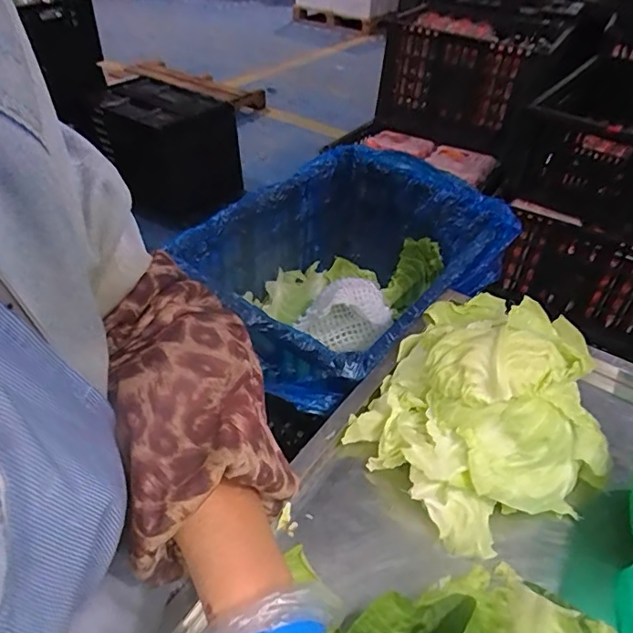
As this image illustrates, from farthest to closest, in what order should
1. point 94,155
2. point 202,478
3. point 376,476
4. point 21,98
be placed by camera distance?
1. point 376,476
2. point 94,155
3. point 202,478
4. point 21,98

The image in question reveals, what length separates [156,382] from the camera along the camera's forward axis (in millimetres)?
292

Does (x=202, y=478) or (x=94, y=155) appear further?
(x=94, y=155)

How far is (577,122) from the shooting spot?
1073 mm

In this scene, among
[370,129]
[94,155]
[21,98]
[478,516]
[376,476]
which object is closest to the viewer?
[21,98]

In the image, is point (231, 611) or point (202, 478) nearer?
point (231, 611)

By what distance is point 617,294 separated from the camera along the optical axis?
124.6 cm

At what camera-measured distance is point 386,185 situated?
94.6 cm

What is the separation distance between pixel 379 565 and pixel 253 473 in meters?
0.24

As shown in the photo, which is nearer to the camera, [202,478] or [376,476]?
[202,478]

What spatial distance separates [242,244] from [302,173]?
0.579 feet

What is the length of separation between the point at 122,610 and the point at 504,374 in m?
0.35

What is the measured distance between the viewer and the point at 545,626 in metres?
0.34

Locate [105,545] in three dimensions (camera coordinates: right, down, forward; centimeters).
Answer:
(-9.3, 10.2, 22.8)

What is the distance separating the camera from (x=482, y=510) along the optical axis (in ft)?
1.52

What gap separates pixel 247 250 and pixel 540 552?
22.89 inches

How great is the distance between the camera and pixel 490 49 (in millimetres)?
1312

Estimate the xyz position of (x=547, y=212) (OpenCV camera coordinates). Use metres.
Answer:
(0.560, -0.251, 1.247)

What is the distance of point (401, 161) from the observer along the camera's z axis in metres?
0.91

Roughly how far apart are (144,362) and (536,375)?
0.34m

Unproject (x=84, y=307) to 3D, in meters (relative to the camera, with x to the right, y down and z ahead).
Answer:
(-0.111, -0.004, 0.246)

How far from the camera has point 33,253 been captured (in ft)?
0.75

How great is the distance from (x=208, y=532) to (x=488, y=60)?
4.589 feet
